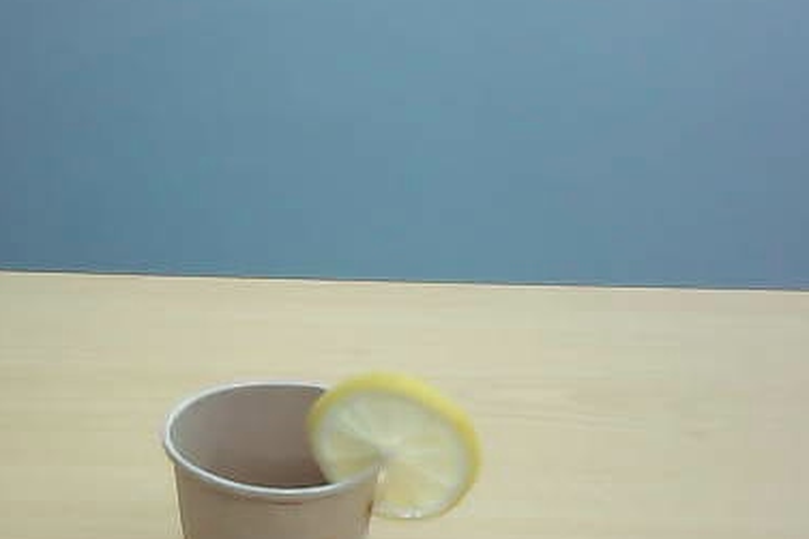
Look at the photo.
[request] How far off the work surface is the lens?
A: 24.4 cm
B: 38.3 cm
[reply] A: 24.4 cm
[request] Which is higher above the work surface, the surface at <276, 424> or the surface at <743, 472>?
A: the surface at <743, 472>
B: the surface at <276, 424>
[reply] B: the surface at <276, 424>
